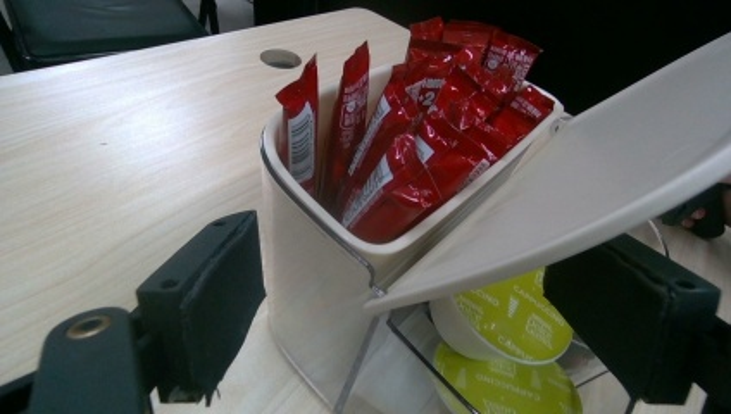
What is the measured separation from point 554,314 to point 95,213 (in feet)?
0.929

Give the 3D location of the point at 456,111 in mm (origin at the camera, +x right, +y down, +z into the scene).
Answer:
(35, -37, 144)

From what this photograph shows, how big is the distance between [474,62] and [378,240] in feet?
0.387

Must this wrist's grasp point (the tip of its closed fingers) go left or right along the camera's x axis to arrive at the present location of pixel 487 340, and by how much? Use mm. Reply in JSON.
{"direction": "right", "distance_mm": 30}

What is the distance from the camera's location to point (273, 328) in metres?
0.212

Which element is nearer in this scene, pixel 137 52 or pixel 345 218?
pixel 345 218

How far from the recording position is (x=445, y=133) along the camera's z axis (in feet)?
0.440

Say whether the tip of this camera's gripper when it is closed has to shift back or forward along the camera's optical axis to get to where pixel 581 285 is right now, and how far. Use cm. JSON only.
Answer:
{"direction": "back", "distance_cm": 3.3}

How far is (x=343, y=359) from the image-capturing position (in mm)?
152

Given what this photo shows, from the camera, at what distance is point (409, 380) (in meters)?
0.157

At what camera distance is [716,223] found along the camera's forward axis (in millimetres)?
354

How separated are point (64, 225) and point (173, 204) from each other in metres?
0.066

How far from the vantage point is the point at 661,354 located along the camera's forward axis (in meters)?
0.061

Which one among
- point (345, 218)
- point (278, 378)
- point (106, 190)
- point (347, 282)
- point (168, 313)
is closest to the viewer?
point (168, 313)

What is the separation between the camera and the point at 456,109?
144 mm

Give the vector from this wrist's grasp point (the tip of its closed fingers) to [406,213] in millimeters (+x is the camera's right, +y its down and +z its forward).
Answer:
(3, -6, 3)

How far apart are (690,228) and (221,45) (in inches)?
21.52

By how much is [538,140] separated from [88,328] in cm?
17.8

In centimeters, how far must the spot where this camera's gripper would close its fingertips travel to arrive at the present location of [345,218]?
3.2

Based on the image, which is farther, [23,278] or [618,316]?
[23,278]

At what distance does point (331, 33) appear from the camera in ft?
1.740

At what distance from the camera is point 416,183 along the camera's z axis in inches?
4.47

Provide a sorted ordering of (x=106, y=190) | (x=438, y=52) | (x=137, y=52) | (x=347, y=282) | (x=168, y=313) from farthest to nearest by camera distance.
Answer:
(x=137, y=52) > (x=106, y=190) > (x=438, y=52) > (x=347, y=282) > (x=168, y=313)

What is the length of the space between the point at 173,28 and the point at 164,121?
2.464 feet

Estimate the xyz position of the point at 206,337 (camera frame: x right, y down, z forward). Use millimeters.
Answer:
(-30, 24, 69)

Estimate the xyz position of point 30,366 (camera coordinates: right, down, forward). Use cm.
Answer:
(-16.9, 8.0, 18.7)

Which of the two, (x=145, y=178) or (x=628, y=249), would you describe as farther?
(x=145, y=178)
